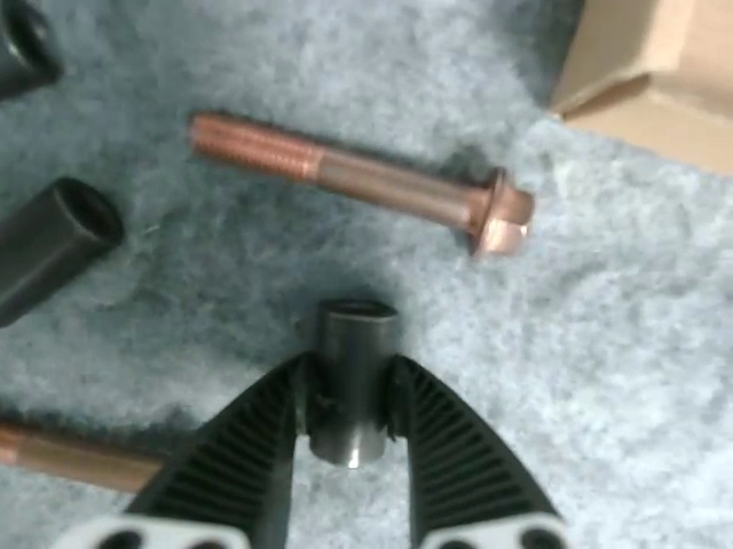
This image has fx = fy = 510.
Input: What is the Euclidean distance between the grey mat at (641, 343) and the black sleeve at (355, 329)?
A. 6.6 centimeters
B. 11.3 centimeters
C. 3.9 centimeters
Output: A
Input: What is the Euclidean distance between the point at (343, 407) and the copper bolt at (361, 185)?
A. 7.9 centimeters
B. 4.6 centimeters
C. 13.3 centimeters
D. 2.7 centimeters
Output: B
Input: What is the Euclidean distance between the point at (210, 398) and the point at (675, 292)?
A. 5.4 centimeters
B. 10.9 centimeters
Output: B
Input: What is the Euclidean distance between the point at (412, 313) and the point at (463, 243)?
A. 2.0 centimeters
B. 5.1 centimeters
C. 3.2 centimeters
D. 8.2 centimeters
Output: A
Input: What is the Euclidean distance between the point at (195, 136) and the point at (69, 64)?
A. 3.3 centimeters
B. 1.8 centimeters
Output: A
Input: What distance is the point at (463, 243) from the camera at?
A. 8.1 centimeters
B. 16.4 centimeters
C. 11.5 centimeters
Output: C
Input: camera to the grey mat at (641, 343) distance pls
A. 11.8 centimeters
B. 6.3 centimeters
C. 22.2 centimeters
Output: A
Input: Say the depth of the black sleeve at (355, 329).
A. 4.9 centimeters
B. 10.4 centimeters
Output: B
